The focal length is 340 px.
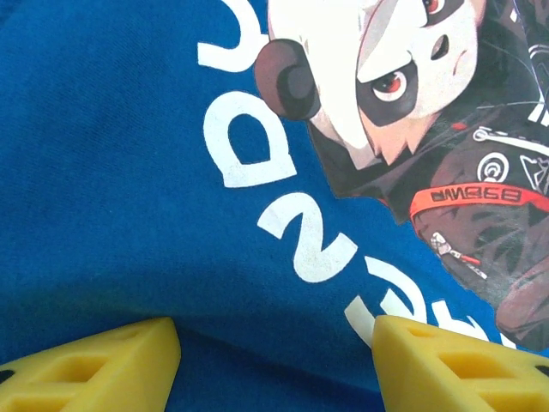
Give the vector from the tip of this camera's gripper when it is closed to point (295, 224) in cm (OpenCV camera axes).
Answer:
(0.7, -3.0, 0.9)

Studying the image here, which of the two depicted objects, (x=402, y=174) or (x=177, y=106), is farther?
(x=402, y=174)

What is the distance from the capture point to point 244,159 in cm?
9.7

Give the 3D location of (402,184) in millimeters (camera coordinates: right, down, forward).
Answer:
(44, -7, 112)

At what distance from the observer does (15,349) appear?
78mm

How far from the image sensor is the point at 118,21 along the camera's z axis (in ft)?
0.278

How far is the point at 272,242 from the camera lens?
98mm

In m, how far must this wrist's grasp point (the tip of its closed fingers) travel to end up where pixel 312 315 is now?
0.013

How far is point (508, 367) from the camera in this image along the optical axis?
6.4cm

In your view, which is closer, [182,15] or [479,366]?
[479,366]

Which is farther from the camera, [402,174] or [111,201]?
[402,174]

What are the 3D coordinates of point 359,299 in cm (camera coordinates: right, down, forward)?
(2.8, 2.9, 10.5)

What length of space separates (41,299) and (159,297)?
0.087 feet

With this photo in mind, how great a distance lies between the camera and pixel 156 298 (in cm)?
8.6

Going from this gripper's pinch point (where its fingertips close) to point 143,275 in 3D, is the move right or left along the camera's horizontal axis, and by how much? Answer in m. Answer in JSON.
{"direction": "left", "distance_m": 0.032}

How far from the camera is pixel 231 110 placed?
3.80 inches

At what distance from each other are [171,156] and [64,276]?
0.128 ft

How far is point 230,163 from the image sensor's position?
0.096 metres

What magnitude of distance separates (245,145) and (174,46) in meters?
0.033

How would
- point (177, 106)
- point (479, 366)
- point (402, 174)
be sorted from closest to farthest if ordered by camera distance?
1. point (479, 366)
2. point (177, 106)
3. point (402, 174)

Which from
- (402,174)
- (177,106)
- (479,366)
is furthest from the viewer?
(402,174)

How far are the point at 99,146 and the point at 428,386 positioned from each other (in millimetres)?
91

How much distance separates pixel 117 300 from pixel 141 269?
1.1 centimetres

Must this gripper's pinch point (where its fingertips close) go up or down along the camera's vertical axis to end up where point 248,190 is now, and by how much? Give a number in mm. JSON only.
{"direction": "up", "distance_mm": 40}

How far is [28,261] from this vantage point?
7.7cm

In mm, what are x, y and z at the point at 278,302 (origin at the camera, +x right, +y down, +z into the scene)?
(2, 27, 95)
